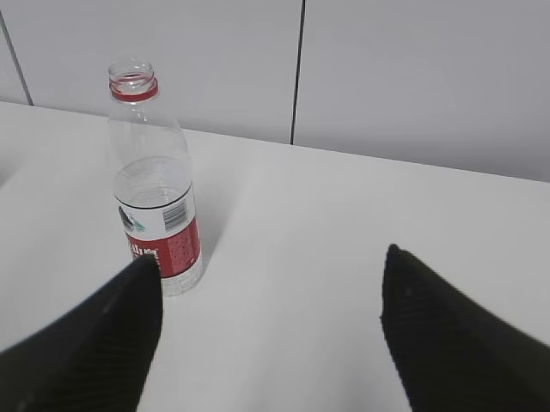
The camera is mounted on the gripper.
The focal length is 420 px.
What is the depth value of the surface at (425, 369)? Approximately 96 mm.
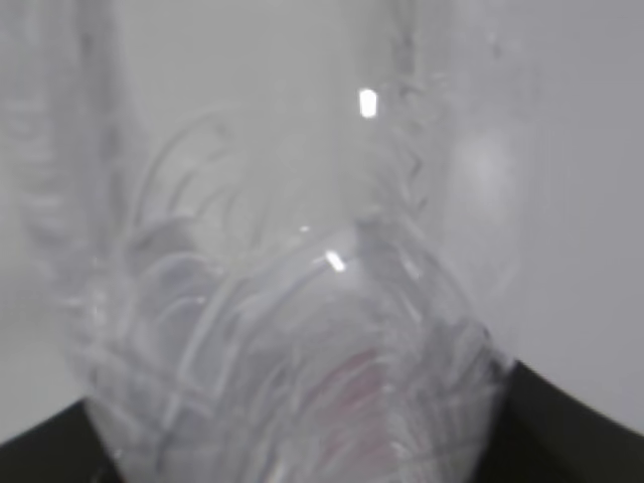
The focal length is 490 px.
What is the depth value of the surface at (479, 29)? Approximately 354 mm.
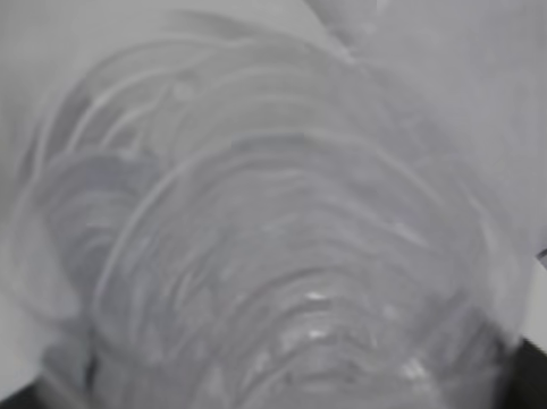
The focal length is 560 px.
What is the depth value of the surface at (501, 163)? Approximately 354 mm.
